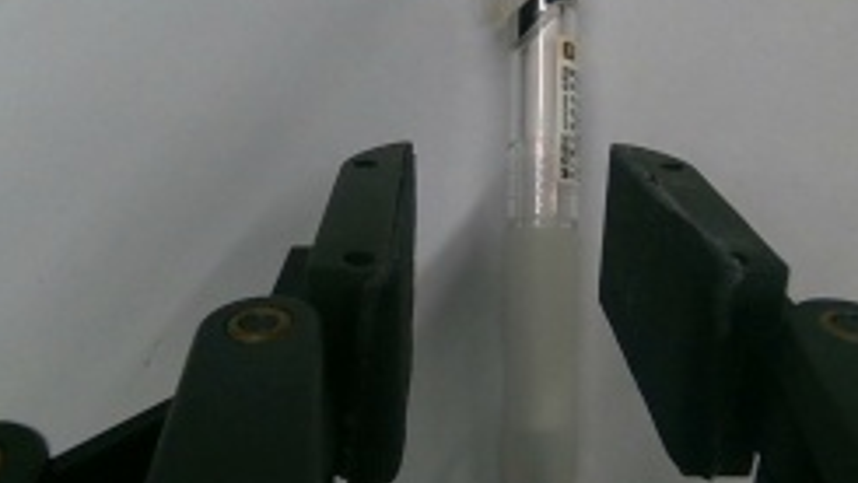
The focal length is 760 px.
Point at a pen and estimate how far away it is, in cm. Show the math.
Location: (548, 463)
Edges: (509, 187), (576, 186)
Apparent span = sqrt((576 - 509)^2 + (187 - 186)^2) = 67 px
True span: about 1.1 cm
Distance = focal length * true span / apparent span = 760 * 1.1 / 67 = 12.5 cm
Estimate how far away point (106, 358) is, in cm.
12.3
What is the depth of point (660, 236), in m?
0.09
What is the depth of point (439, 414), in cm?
12.3
